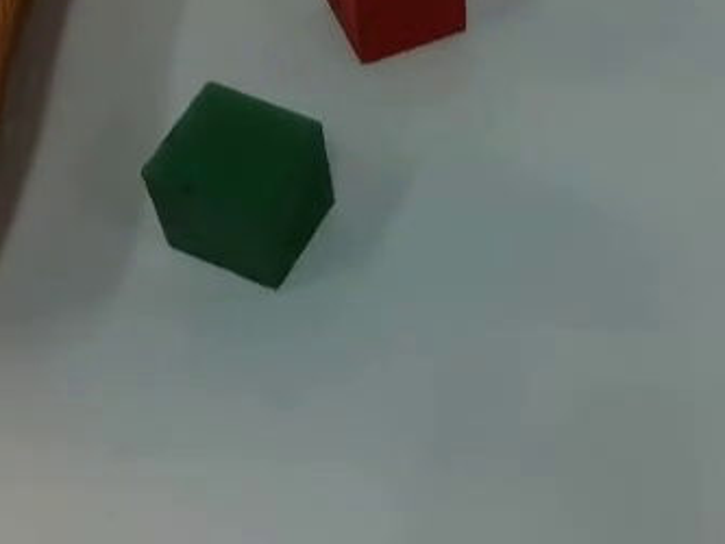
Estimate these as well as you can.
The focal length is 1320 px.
Judging by the image, how wide do you think the green cube @ (240, 188) is? Answer: Approx. 6.8 cm
What's the camera depth reading for the green cube @ (240, 188)? Answer: Approx. 48.3 cm
